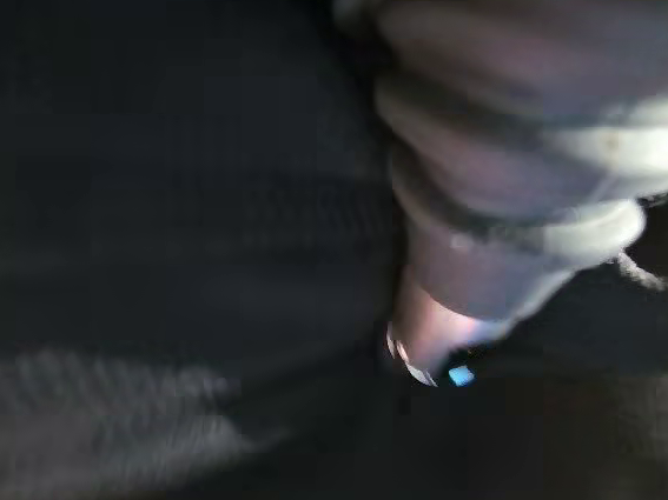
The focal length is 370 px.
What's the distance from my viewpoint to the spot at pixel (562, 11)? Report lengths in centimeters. ~7.7 cm.
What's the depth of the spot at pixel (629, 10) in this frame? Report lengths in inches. ~2.9 in.
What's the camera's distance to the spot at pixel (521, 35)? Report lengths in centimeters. ~8.2 cm.
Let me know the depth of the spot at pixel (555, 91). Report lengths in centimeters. ~8.5 cm.
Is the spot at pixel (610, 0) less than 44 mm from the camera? No.
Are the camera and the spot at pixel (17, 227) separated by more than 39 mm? Yes.
